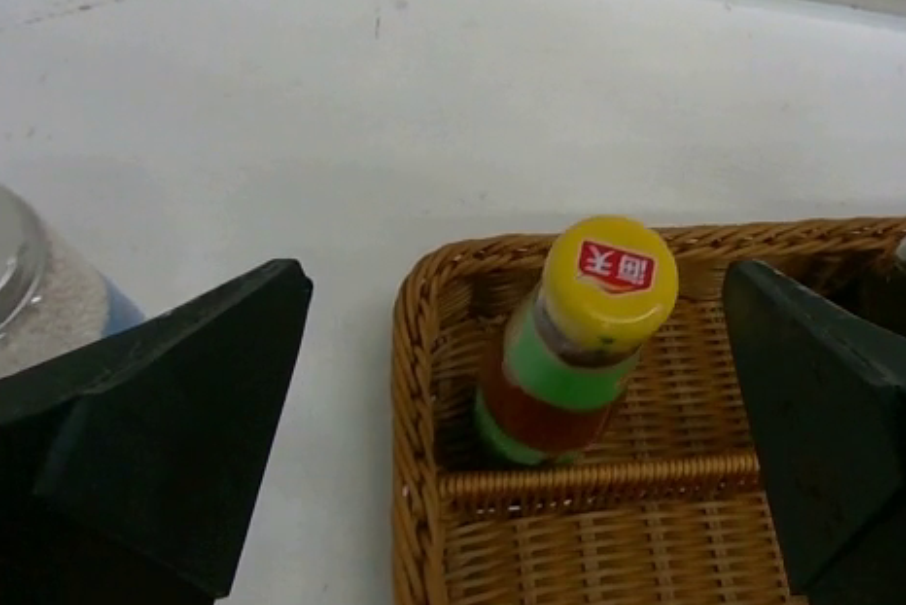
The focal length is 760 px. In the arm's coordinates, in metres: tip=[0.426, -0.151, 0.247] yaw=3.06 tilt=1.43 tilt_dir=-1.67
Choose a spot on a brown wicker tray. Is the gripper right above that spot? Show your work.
Brown wicker tray: at (642, 543)
Going straight down, the gripper lands at: (464, 463)
Gap right in the image: about 0.083 m
Gap up in the image: about -0.020 m
Image right, in the arm's axes = (cos(yaw), sin(yaw)) = (cos(3.06), sin(3.06)) = (-0.997, 0.082)
Image up, in the arm's axes = (-sin(yaw), cos(yaw)) = (-0.082, -0.997)
Move = gap right * image right + gap up * image up = 0.083 * (-0.997, 0.082) + (-0.020) * (-0.082, -0.997) = (-0.081, 0.027) m
Goal = tip + move = (0.426, -0.151) + (-0.081, 0.027) = (0.345, -0.124) m
Length of the move = sqrt((-0.081)^2 + 0.027^2) = 0.085 m
Lined up (within 0.02 m)? 0.085 >= 0.02, so no
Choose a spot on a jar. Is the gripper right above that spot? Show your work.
Jar: at (16, 300)
Going straight down, the gripper lands at: (464, 463)
Gap right in the image: about -0.141 m
Gap up in the image: about 0.028 m
Image right, in the arm's axes = (cos(yaw), sin(yaw)) = (cos(3.06), sin(3.06)) = (-0.997, 0.082)
Image up, in the arm's axes = (-sin(yaw), cos(yaw)) = (-0.082, -0.997)
Move = gap right * image right + gap up * image up = -0.141 * (-0.997, 0.082) + 0.028 * (-0.082, -0.997) = (0.138, -0.039) m
Goal = tip + move = (0.426, -0.151) + (0.138, -0.039) = (0.564, -0.190) m
Length of the move = sqrt(0.138^2 + (-0.039)^2) = 0.143 m
Lined up (within 0.02 m)? 0.143 >= 0.02, so no
